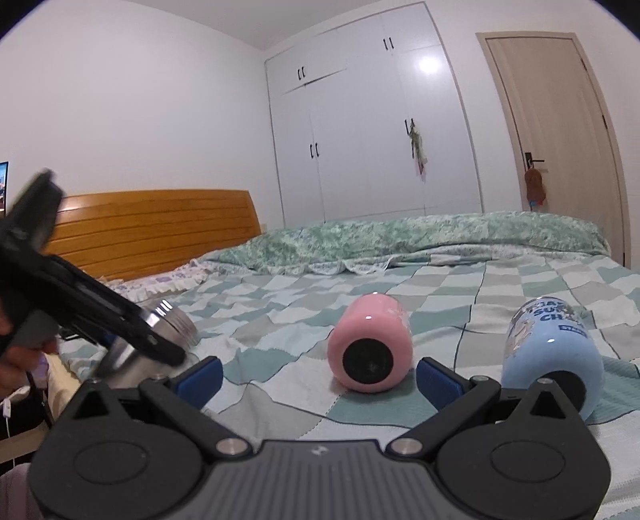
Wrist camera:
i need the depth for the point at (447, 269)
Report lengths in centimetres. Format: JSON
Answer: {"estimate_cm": 80.1}
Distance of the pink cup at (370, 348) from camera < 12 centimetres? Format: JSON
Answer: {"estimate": false}
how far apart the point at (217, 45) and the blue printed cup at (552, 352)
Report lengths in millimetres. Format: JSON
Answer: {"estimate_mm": 3027}
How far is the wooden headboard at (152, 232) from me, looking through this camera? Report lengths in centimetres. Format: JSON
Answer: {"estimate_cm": 148.7}
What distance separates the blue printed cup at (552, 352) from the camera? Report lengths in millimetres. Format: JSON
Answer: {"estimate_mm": 137}
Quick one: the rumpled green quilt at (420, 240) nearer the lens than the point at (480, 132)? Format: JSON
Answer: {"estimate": true}
